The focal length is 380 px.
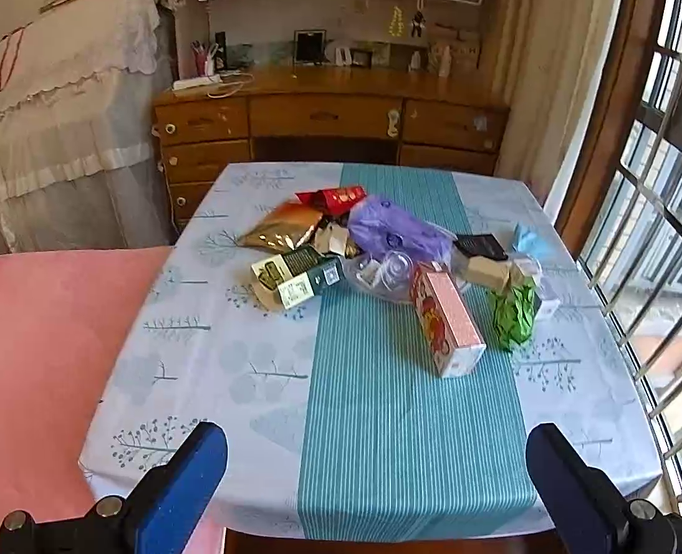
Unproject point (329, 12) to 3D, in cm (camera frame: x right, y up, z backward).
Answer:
(-7.1, 109.9, -131.4)

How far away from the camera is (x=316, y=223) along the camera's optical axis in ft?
1.817

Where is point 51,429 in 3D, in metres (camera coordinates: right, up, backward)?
(-0.469, -0.220, -0.446)

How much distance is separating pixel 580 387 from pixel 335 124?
1.045 metres

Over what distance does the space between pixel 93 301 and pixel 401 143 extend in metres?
0.999

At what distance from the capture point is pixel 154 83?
1.175 m

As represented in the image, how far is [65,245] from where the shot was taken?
51.15 inches

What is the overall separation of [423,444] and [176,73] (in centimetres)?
154.5

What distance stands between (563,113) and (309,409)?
905 mm

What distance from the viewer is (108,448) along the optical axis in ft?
1.042

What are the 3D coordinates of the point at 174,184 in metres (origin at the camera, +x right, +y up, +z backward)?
(-0.621, 0.356, -1.310)

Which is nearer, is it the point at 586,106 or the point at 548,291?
the point at 548,291

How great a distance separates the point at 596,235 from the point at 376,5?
3.990ft

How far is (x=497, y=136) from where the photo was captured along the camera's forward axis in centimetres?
114.2

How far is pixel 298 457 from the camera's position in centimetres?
32.7

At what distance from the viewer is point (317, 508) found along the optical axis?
29.3cm

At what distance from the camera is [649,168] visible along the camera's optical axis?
2.396 feet

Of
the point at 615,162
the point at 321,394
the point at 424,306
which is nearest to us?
the point at 321,394

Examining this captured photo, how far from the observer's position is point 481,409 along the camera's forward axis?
1.200ft

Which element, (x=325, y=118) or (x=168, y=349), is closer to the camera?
(x=168, y=349)

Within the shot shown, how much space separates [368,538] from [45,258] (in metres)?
0.958

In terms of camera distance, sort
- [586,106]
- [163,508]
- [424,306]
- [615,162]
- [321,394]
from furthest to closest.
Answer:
[615,162], [586,106], [424,306], [321,394], [163,508]

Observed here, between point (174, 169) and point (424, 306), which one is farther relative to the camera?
point (174, 169)
